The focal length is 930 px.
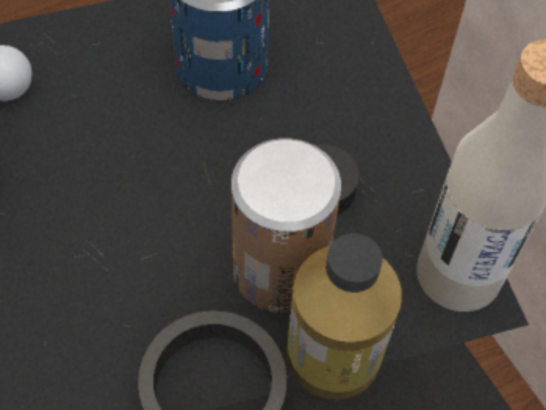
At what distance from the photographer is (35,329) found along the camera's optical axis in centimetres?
63.1

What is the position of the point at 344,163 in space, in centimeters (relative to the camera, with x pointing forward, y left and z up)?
(68.3, -5.3, 3.1)

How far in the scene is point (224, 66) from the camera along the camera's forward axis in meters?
0.695

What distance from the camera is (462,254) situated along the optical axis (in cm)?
58.4

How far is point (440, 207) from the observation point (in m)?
0.583

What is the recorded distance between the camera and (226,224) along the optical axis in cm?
67.8

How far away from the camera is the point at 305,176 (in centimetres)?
55.6

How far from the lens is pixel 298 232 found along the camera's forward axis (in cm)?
54.3

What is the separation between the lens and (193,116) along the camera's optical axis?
2.385 ft

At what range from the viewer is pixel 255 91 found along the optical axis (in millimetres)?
741
